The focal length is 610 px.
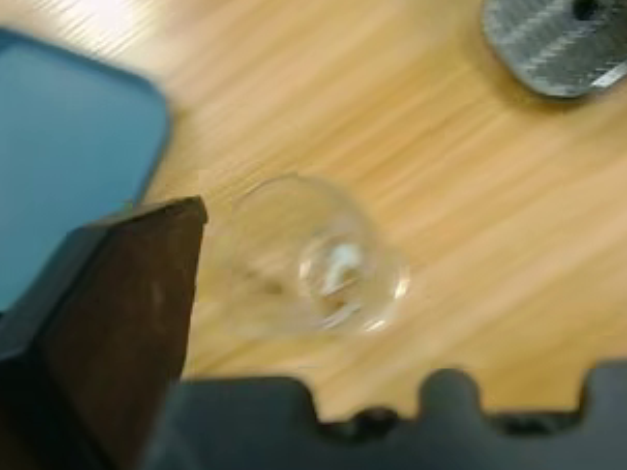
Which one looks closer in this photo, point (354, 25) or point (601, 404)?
point (601, 404)

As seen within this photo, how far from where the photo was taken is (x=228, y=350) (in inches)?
14.50

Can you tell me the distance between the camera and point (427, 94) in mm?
357

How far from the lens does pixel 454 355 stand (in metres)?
0.32

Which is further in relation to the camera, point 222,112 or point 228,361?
point 222,112

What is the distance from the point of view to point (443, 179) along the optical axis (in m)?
0.34

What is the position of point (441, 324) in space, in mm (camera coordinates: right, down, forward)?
(69, 49, 329)

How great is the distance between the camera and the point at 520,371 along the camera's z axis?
310mm

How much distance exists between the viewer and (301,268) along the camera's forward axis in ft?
1.19

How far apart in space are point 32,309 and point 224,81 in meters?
0.34

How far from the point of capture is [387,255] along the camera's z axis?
0.35 meters

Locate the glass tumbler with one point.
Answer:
(311,257)

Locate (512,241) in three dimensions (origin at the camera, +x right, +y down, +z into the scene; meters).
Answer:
(0.108, 0.003, 0.324)

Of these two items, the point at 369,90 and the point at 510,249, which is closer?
the point at 510,249

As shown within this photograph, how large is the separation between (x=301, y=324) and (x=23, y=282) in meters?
0.18

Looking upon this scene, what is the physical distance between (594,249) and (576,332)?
46 millimetres

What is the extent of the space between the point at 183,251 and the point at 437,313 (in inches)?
9.25

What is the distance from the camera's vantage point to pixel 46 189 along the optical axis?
0.43 m
